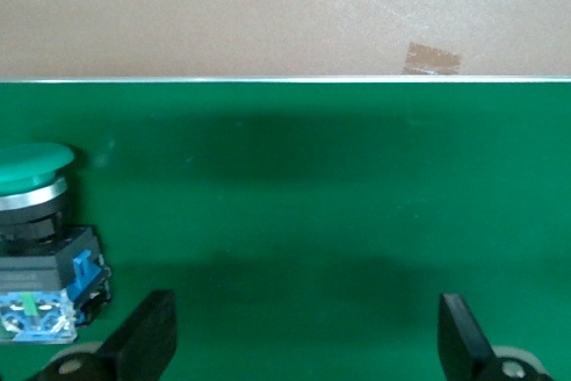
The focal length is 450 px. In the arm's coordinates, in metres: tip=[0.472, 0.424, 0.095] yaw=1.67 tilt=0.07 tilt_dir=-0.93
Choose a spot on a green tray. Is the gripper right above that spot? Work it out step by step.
Green tray: at (308, 215)
Where the gripper would land: (319, 269)
Offset right in the picture: about -0.005 m
Offset up in the picture: about 0.025 m
Picture right, in the arm's axes = (cos(yaw), sin(yaw)) = (cos(1.67), sin(1.67)) = (-0.099, 0.995)
Picture up, in the arm's axes = (-sin(yaw), cos(yaw)) = (-0.995, -0.099)
Move = offset right * picture right + offset up * picture up = -0.005 * (-0.099, 0.995) + 0.025 * (-0.995, -0.099) = (-0.024, -0.007) m
Goal = tip + move = (0.472, 0.424) + (-0.024, -0.007) = (0.448, 0.417) m
Distance to move = sqrt((-0.024)^2 + (-0.007)^2) = 0.025 m
Lined up (within 0.02 m)? 0.025 >= 0.02, so no
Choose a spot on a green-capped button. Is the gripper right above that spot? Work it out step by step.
Green-capped button: at (19, 169)
Where the gripper would land: (319, 269)
Offset right in the picture: about -0.112 m
Offset up in the picture: about 0.049 m
Picture right, in the arm's axes = (cos(yaw), sin(yaw)) = (cos(1.67), sin(1.67)) = (-0.099, 0.995)
Picture up, in the arm's axes = (-sin(yaw), cos(yaw)) = (-0.995, -0.099)
Move = offset right * picture right + offset up * picture up = -0.112 * (-0.099, 0.995) + 0.049 * (-0.995, -0.099) = (-0.038, -0.116) m
Goal = tip + move = (0.472, 0.424) + (-0.038, -0.116) = (0.434, 0.308) m
Distance to move = sqrt((-0.038)^2 + (-0.116)^2) = 0.122 m
Lined up (within 0.02 m)? 0.122 >= 0.02, so no
